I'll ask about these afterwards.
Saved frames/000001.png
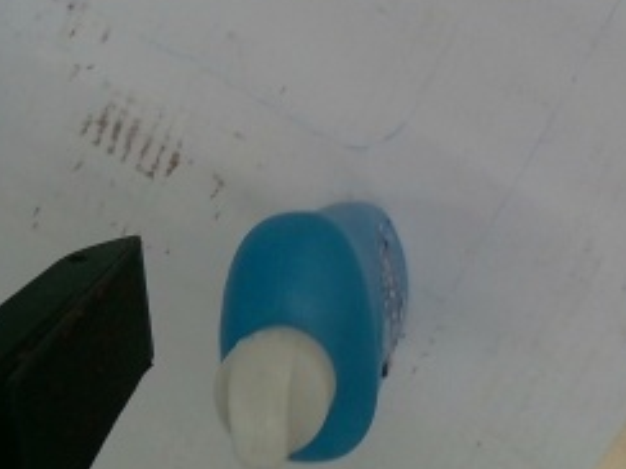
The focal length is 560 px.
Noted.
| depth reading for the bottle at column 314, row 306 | 169 mm |
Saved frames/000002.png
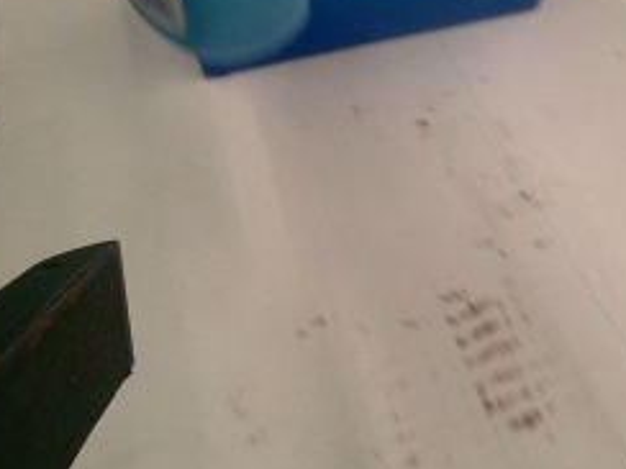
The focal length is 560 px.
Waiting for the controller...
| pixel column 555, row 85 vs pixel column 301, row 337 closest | pixel column 301, row 337 |
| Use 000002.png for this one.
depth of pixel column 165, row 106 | 353 mm |
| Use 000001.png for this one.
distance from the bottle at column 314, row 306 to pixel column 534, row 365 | 204 mm |
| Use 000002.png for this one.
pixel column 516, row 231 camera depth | 295 mm |
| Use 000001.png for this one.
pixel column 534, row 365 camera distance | 318 mm |
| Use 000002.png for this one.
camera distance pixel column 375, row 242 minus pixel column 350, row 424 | 49 mm |
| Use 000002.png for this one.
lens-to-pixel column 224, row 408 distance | 252 mm |
